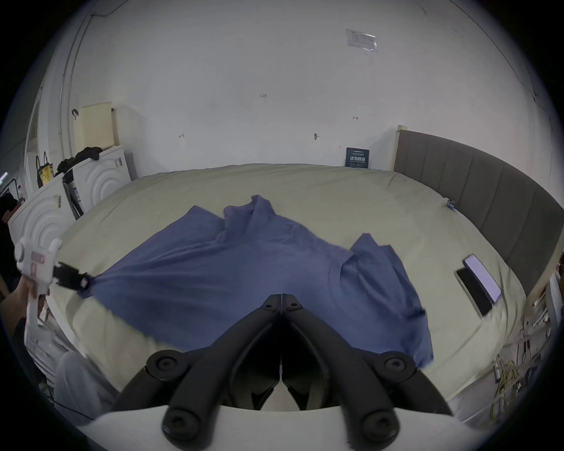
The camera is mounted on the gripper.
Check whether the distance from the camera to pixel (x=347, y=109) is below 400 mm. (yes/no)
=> no
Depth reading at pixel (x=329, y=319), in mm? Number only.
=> 212
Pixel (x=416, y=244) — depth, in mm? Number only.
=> 335
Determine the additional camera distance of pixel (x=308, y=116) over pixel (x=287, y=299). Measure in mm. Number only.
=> 822
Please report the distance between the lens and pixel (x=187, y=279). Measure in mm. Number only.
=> 261
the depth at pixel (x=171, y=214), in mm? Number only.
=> 478
